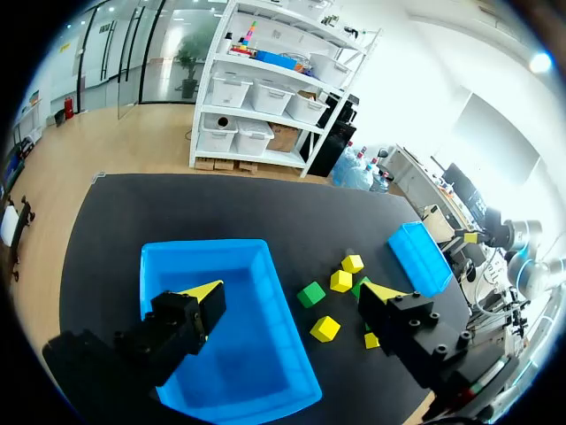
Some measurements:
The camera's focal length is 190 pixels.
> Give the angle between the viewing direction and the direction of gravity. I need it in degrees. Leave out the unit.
48
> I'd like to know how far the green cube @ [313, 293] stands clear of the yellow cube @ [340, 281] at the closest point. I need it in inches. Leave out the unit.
1.5
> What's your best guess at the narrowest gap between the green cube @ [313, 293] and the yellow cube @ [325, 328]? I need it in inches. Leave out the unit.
1.0
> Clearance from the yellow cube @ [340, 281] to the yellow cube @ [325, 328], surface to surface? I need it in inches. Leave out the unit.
2.7
